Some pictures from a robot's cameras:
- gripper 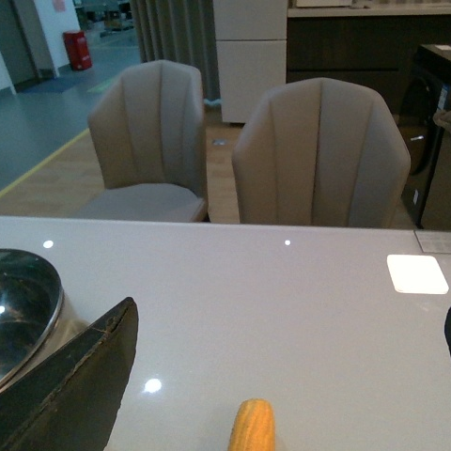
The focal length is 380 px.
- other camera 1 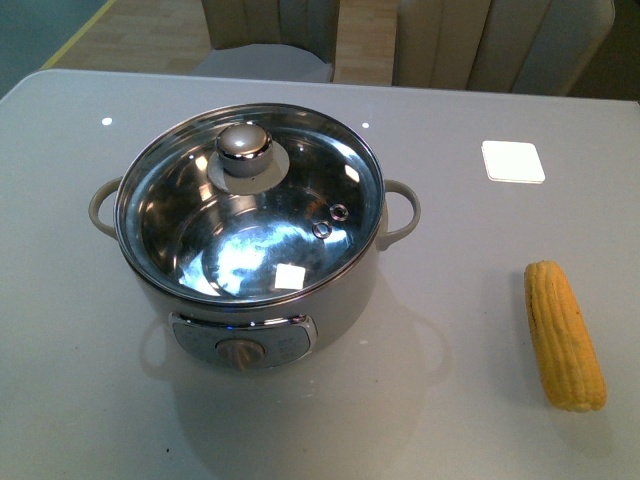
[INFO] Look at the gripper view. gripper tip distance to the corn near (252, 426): 32 centimetres
